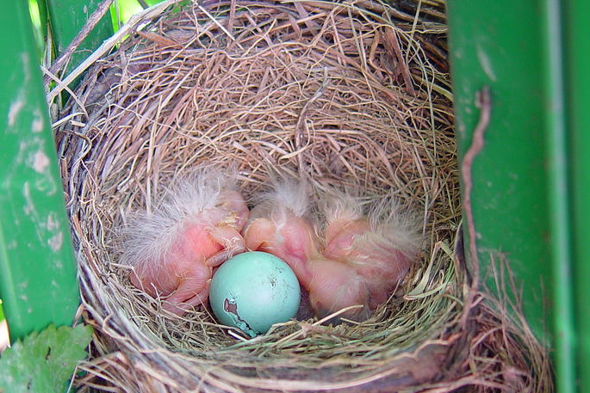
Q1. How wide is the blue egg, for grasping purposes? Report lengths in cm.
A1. 2.2 cm

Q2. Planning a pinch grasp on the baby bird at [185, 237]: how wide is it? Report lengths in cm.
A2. 2.5 cm

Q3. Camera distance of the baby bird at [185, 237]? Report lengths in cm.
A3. 24.5 cm

